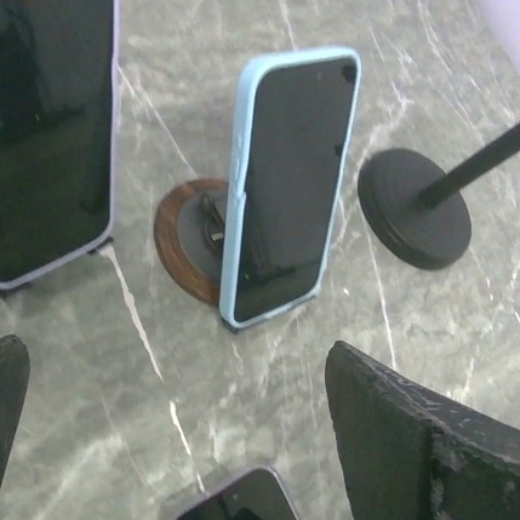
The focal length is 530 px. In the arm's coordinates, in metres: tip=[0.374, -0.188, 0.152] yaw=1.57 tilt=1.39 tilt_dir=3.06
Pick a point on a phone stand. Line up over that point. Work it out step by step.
Phone stand: at (188, 235)
Going straight down, the gripper lands at: (73, 440)
Offset right in the picture: about 0.056 m
Offset up in the picture: about 0.130 m
Picture right, in the arm's axes = (cos(yaw), sin(yaw)) = (cos(1.57), sin(1.57)) = (0.001, 1.000)
Picture up, in the arm's axes = (-sin(yaw), cos(yaw)) = (-1.000, 0.001)
Move = offset right * picture right + offset up * picture up = 0.056 * (0.001, 1.000) + 0.130 * (-1.000, 0.001) = (-0.130, 0.056) m
Target = tip + move = (0.374, -0.188) + (-0.130, 0.056) = (0.244, -0.132) m
Length of the move = sqrt((-0.130)^2 + 0.056^2) = 0.142 m
Lined up before the move (within 0.02 m)? 0.142 >= 0.02, so no
